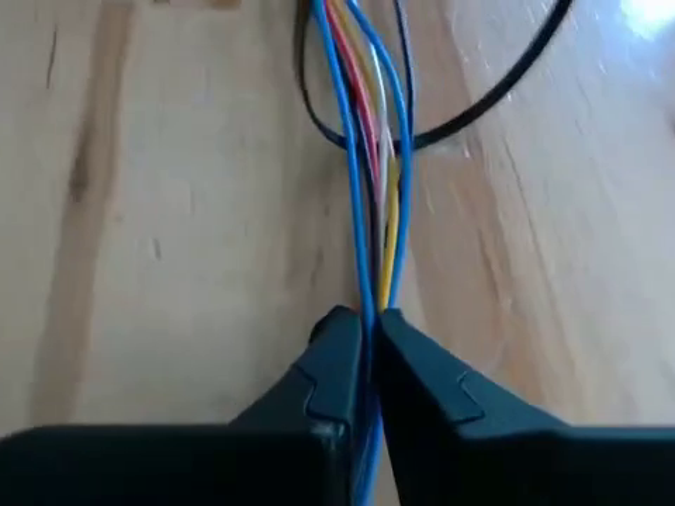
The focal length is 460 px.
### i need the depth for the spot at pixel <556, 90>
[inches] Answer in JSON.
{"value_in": 5.4}

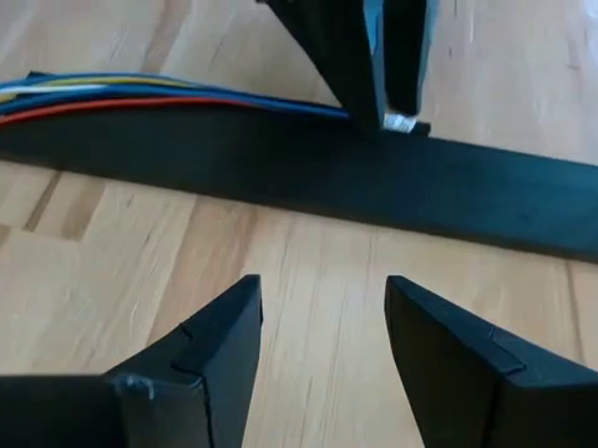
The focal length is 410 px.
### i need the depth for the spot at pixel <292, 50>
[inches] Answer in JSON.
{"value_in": 9.1}

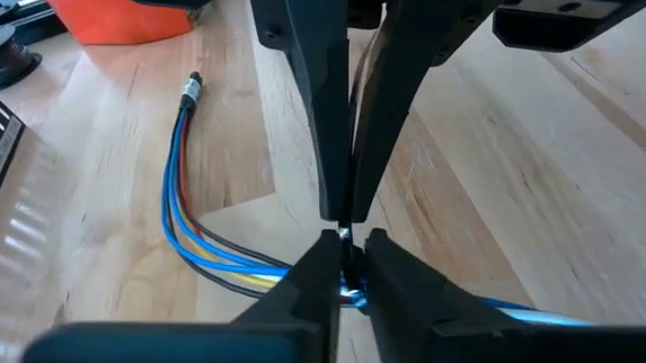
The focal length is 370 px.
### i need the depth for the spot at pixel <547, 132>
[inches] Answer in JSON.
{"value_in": 7.2}

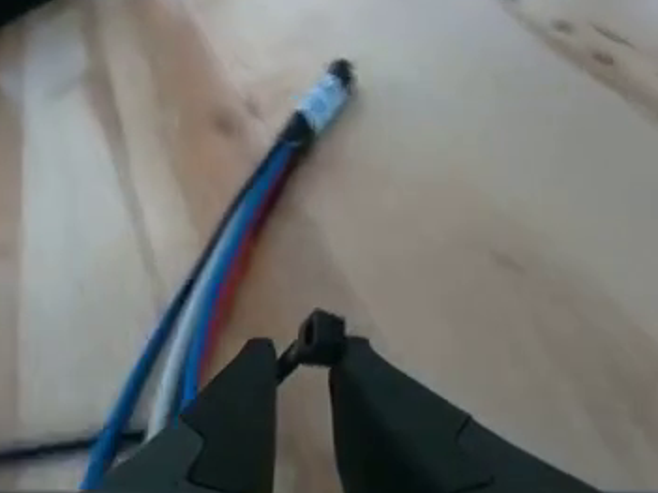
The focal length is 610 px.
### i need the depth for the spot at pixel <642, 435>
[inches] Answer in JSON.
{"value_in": 3.5}

